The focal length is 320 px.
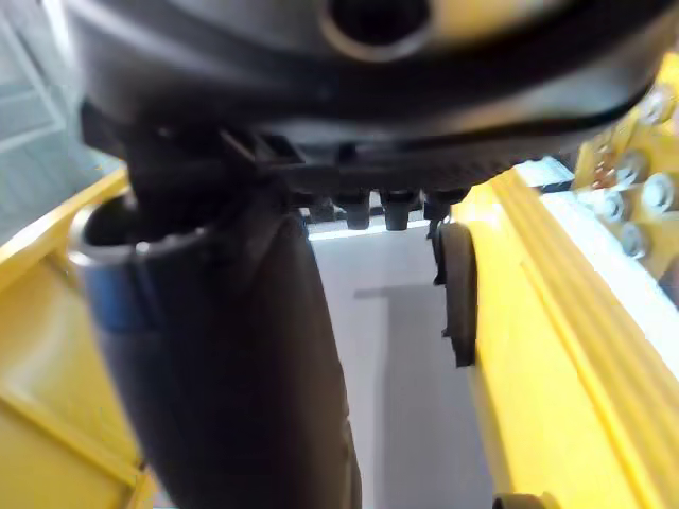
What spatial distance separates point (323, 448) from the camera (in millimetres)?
74

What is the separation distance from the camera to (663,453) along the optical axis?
13.3cm

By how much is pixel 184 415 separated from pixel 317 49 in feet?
0.197

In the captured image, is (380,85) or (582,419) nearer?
(380,85)

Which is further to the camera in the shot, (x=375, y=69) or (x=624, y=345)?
(x=624, y=345)

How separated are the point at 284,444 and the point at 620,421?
170mm

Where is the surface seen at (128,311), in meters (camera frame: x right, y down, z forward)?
(-0.031, 0.008, 0.046)

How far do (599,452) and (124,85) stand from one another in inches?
9.43

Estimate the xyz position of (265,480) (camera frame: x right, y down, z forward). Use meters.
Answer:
(-0.016, 0.044, 0.064)

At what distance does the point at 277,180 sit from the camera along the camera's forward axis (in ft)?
0.209

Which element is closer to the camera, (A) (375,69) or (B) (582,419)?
(A) (375,69)

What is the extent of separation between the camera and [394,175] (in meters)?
0.066

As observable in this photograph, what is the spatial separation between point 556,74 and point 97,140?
80 mm

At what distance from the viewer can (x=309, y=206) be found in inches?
3.93

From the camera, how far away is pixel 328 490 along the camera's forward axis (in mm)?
76

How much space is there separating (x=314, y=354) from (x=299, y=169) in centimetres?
3.9

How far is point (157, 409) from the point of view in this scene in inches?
2.06

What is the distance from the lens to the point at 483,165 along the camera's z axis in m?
0.064

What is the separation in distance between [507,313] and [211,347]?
12.01 inches

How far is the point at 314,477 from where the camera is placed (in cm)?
7.2

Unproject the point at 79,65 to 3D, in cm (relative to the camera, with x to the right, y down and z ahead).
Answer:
(-4.3, -3.1, 5.0)
